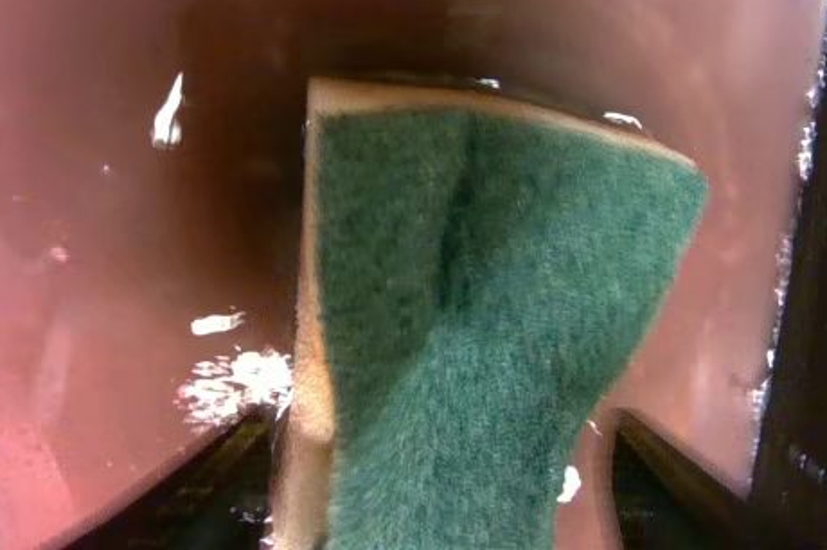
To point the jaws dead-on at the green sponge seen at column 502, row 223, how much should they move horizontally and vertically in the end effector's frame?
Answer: 0.010 m to the right / 0.035 m up.
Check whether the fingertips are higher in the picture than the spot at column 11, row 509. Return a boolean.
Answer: True.
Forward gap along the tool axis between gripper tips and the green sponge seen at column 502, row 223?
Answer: 0.008 m.
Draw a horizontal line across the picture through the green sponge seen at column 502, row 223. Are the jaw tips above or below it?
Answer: Below.
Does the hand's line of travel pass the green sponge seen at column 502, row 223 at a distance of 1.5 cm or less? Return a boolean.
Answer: False
